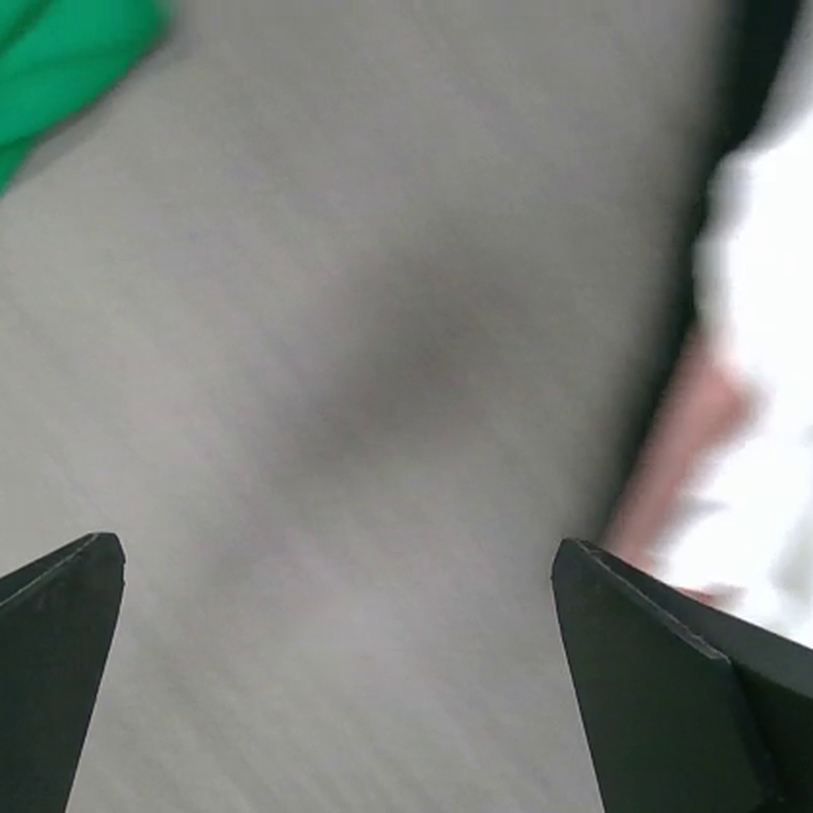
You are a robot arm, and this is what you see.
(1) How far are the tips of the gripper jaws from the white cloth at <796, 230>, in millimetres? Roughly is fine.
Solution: about 157 mm
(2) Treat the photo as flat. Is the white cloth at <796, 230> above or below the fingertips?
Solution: above
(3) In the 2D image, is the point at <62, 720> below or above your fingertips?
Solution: below
